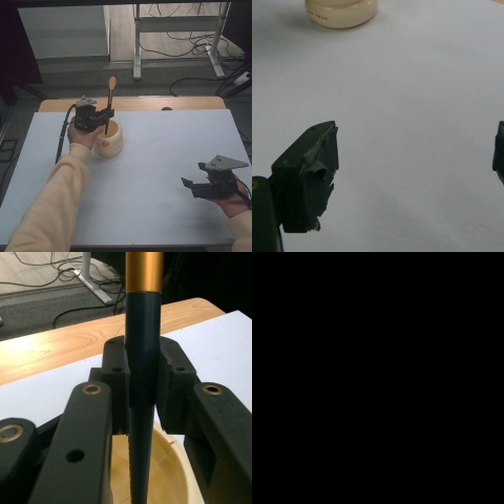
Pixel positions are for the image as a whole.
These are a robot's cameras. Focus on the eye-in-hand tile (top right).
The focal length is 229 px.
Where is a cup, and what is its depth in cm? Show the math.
Location: (340, 13)
Endpoints: (309, 14), (374, 14)
Size in the image = 374 - 309 = 65 px
Real size ≈ 8.7 cm
Distance = focal length · real size / size in the image = 229 · 8.7 / 65 = 30.7 cm
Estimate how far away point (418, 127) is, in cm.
21.7
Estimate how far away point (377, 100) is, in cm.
23.9
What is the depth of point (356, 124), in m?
0.22
